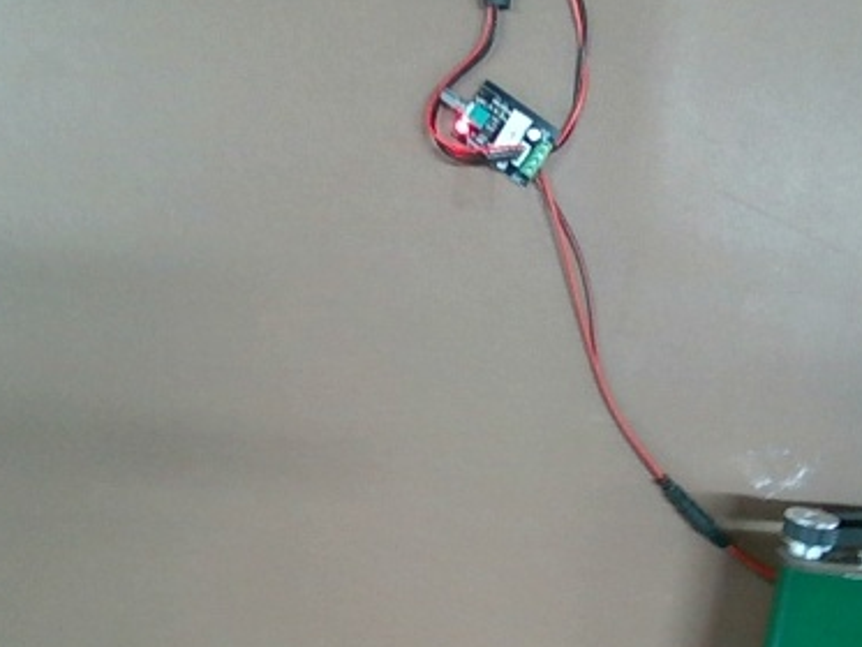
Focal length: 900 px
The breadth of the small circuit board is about 3.3 centimeters.
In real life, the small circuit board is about 4.9 centimeters long.
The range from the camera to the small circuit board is 47.5 centimeters.
